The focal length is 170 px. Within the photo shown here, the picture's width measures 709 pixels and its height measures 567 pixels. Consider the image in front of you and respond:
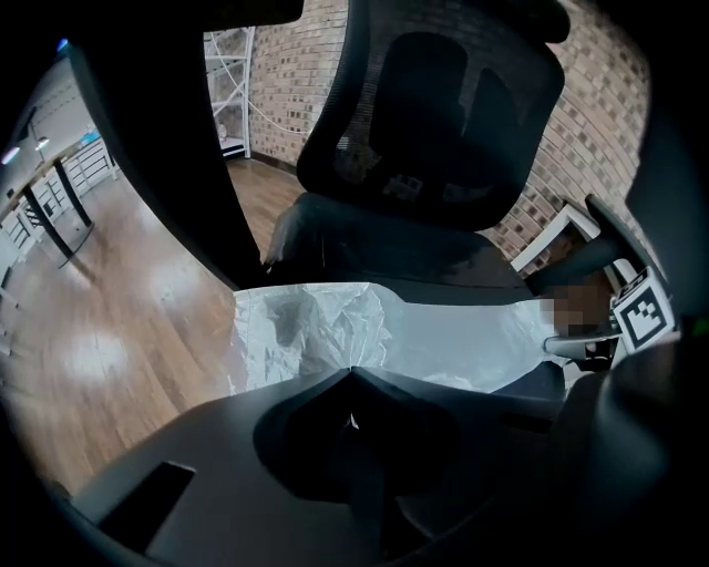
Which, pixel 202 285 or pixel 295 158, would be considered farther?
pixel 295 158

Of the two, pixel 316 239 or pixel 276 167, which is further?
pixel 276 167

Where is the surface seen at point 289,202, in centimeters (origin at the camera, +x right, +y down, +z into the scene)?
(-43.5, -54.1, 103.3)

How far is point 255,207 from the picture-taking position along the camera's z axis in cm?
93.7

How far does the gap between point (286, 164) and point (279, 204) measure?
1.835ft

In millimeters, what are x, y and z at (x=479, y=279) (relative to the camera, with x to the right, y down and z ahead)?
(207, -3, 239)

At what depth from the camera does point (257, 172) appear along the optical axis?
1.210 m

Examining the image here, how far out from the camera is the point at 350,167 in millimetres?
249

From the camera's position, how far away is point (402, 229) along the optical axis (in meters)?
0.266

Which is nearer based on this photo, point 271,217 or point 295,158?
point 271,217

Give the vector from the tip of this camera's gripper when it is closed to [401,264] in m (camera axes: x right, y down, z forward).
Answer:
(0.053, -0.076, 0.099)

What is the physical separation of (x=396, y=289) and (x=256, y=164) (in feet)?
6.209

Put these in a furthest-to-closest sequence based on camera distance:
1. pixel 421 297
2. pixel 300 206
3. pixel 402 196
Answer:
pixel 402 196 → pixel 300 206 → pixel 421 297

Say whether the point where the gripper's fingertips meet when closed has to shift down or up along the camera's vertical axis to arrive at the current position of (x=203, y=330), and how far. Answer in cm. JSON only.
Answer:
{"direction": "down", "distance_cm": 13.5}

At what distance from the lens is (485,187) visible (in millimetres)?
272

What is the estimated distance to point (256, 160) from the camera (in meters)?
1.351

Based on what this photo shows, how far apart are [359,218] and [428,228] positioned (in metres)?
0.143

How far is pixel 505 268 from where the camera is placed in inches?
11.32

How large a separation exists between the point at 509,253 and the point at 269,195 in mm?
1596

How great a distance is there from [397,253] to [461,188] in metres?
0.228

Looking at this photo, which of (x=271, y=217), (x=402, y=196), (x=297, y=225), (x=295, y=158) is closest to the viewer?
(x=297, y=225)

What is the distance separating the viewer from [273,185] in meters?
1.118

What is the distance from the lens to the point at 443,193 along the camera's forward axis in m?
0.290

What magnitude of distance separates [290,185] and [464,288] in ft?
4.521

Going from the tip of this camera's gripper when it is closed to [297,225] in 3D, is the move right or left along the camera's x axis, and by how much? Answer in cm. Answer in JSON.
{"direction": "left", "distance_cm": 8.1}

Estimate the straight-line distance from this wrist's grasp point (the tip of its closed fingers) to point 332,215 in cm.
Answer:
20.2

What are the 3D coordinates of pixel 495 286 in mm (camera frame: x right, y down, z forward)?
(247, 8, 240)
